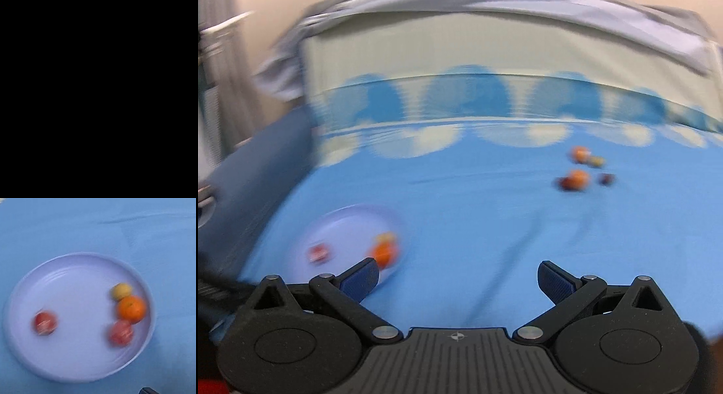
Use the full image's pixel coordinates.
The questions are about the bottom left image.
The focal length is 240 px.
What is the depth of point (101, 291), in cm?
34.4
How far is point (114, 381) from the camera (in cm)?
28.8
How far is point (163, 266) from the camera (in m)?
0.356
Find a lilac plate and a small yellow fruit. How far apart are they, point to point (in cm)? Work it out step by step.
Lilac plate: pixel (69, 277), depth ≈ 36.1 cm
Small yellow fruit: pixel (121, 292), depth ≈ 32.2 cm
Offset in the image plane ≈ 7.6 cm
Depth offset = 36.1 − 32.2 = 3.9 cm
Straight-line distance = √(offset in the image plane² + depth offset²) = √(7.6² + 3.9²) = 8.5 cm
